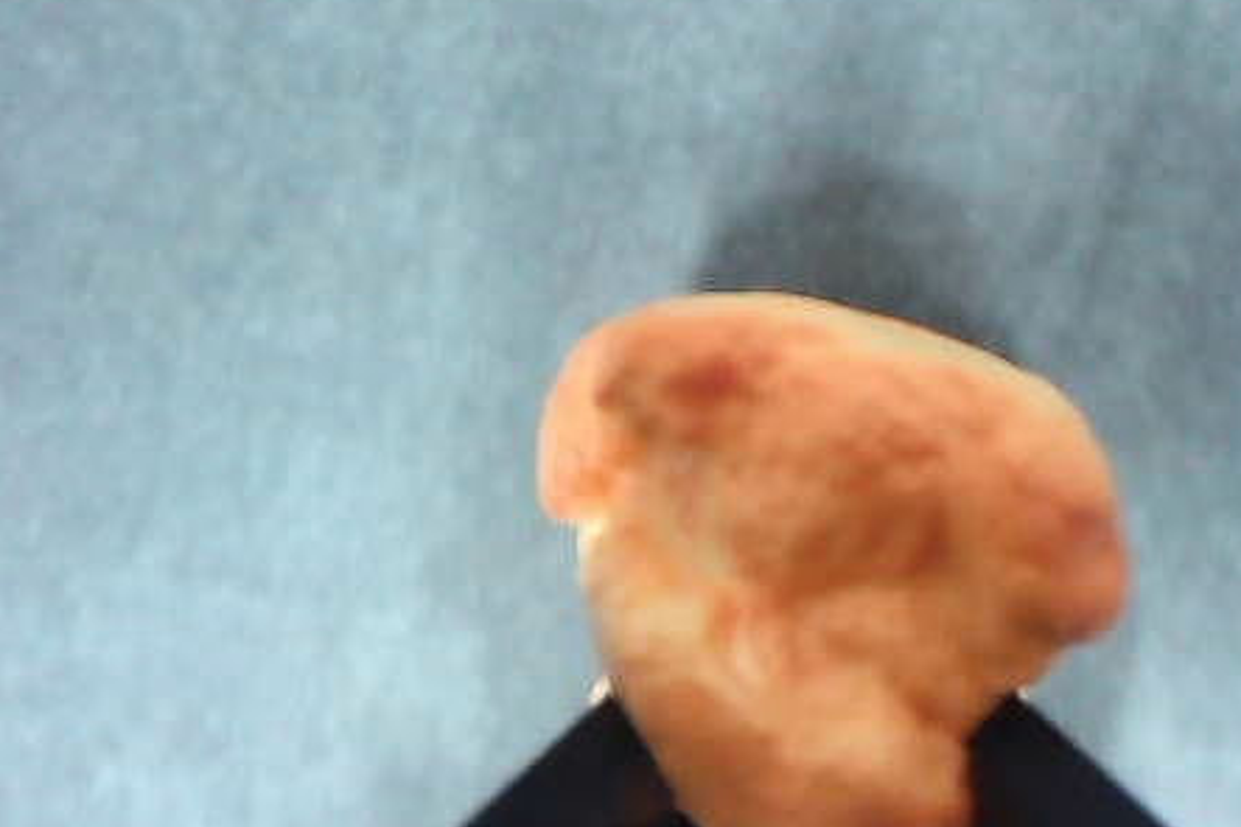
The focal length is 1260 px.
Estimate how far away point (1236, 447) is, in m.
0.13
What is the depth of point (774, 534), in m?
0.09
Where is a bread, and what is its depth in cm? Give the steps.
Pixel: (847, 517)
Edges: (542, 426), (1004, 691)
Size in the image = √((1004 − 542)² + (691 − 426)²) = 533 px
Real size ≈ 4.1 cm
Depth = focal length × real size / size in the image = 1260 × 4.1 / 533 = 9.7 cm
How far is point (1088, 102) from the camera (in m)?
0.13
